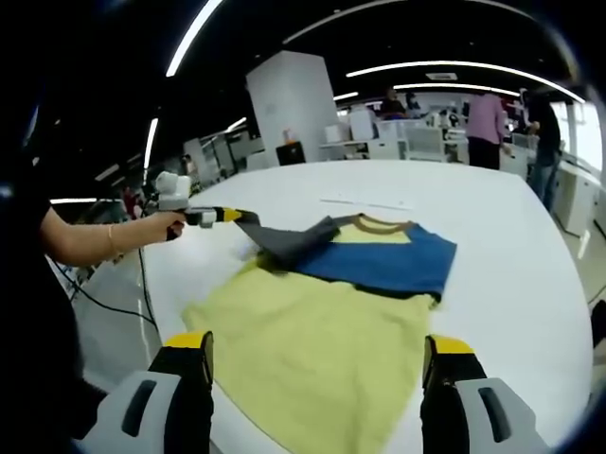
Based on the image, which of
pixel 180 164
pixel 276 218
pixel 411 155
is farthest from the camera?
pixel 180 164

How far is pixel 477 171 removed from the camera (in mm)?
616

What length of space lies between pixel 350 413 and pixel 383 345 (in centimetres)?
8.5

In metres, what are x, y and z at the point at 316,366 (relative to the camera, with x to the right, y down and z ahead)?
(0.002, 0.136, 0.193)

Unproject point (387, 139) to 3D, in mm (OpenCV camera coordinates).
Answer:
(868, -1245, 2051)

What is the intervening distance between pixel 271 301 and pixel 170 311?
0.779 feet

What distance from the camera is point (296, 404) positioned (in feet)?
0.517

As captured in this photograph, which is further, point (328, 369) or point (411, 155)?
point (411, 155)

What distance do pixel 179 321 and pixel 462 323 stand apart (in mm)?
453

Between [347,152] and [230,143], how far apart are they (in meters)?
3.228

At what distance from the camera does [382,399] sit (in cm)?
14.1

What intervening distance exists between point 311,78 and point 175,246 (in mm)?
3424

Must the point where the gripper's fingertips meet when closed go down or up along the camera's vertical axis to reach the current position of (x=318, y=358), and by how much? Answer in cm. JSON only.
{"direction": "down", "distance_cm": 7.5}

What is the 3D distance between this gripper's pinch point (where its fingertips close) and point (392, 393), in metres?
0.111

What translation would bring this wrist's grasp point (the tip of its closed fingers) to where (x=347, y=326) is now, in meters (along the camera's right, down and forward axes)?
(0.028, 0.047, 0.104)

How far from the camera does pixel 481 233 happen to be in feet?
1.012

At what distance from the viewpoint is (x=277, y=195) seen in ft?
2.641

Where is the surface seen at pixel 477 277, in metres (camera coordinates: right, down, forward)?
(0.250, 0.052, 0.231)

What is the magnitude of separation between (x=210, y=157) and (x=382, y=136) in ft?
14.609

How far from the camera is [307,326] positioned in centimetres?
24.6

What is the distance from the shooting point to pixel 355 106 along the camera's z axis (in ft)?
7.184

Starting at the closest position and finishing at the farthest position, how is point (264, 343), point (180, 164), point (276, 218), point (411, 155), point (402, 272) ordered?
point (264, 343) → point (402, 272) → point (276, 218) → point (411, 155) → point (180, 164)

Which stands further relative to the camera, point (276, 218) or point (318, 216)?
point (276, 218)

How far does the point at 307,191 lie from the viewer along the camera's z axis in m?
0.750

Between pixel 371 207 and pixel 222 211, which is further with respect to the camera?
pixel 371 207

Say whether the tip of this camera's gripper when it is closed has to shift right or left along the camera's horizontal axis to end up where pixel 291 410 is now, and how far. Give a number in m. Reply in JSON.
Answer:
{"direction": "left", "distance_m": 0.035}

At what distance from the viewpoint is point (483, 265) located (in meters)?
0.245
